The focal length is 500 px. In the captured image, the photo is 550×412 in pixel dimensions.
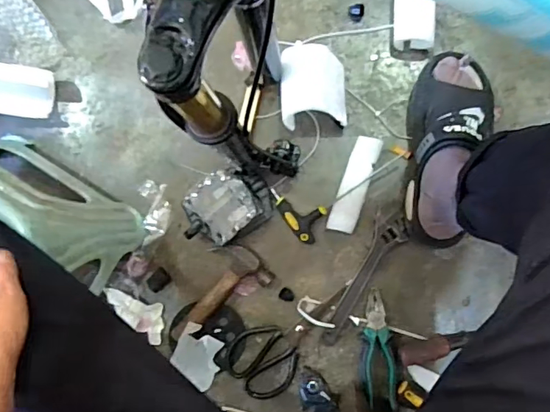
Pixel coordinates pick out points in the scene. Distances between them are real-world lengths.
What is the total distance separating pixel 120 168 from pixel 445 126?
19.32 inches

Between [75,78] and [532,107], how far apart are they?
70.5 cm

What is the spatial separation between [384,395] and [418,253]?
9.01 inches

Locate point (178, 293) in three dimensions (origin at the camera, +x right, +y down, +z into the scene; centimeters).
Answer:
(-15.4, 14.4, 81.0)

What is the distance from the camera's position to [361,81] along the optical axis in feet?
2.554

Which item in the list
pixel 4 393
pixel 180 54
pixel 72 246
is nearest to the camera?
pixel 180 54

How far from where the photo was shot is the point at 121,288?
0.797 metres

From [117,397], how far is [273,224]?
36.3 centimetres

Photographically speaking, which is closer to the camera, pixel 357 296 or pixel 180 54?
pixel 180 54

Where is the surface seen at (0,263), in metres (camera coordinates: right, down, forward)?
(-0.266, 0.059, 0.503)

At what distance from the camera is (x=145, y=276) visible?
0.805m

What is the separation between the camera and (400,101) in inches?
30.38

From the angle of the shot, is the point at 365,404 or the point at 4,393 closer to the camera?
the point at 4,393

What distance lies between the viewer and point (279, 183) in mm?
778

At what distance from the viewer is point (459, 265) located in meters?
0.738

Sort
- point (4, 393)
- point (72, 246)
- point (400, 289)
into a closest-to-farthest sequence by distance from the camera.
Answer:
point (4, 393) → point (72, 246) → point (400, 289)

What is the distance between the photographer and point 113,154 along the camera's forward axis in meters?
0.818

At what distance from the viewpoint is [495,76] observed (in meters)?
0.764

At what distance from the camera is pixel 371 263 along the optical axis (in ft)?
2.496

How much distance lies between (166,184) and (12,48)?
31.6cm

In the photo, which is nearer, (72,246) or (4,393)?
(4,393)

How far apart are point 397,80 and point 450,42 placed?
9.5 cm

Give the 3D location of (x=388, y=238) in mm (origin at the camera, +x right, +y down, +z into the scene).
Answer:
(174, 51, 757)
